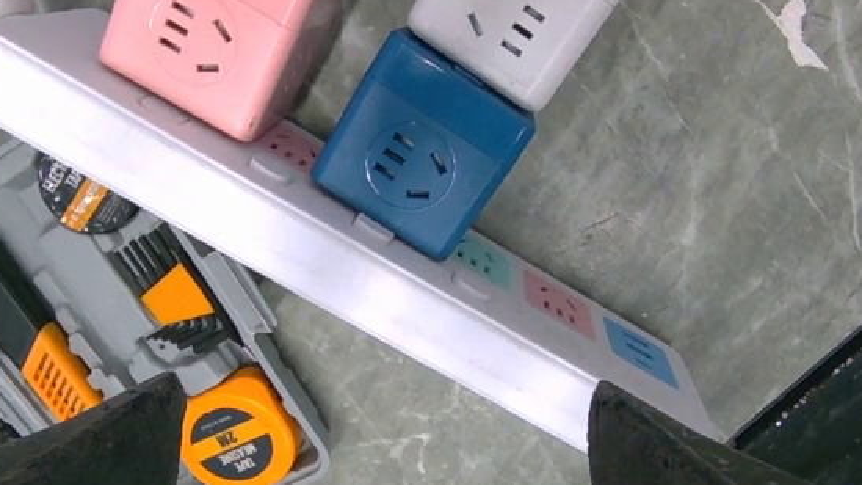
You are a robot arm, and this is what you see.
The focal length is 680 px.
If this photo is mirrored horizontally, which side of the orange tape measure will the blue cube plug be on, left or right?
left
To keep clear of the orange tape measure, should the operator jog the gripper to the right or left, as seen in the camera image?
right
